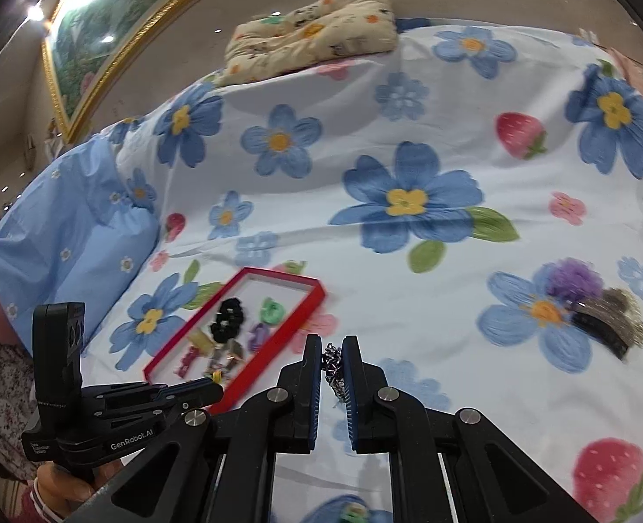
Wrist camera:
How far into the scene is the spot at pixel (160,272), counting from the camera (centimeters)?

66.0 cm

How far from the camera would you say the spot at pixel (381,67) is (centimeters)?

43.3 cm

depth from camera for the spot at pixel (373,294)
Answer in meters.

0.352 m

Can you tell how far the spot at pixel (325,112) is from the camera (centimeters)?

50.5 cm

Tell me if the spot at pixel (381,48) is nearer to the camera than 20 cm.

no

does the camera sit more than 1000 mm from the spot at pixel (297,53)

no

